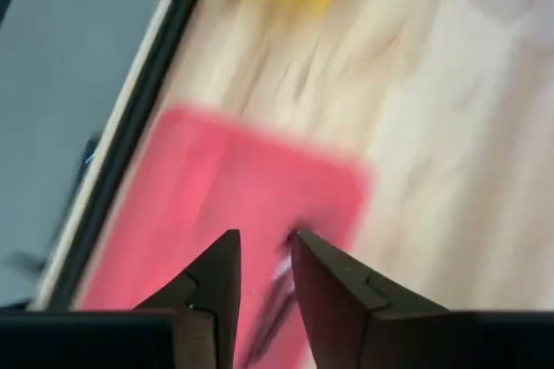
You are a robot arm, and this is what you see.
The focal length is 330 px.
Please say distance from gripper finger tip until the pink bin at (219, 195). -> around 237 millimeters
